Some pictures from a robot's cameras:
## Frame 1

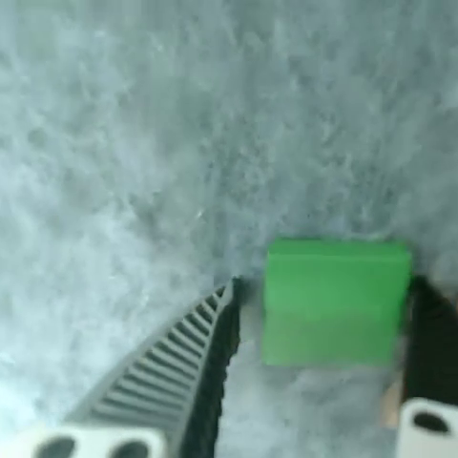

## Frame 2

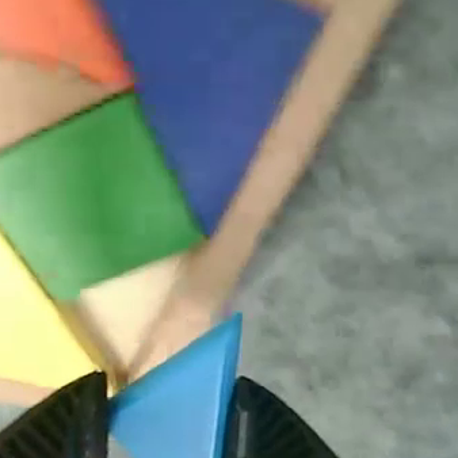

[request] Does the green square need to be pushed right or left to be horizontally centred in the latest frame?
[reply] right
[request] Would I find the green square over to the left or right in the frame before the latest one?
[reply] right
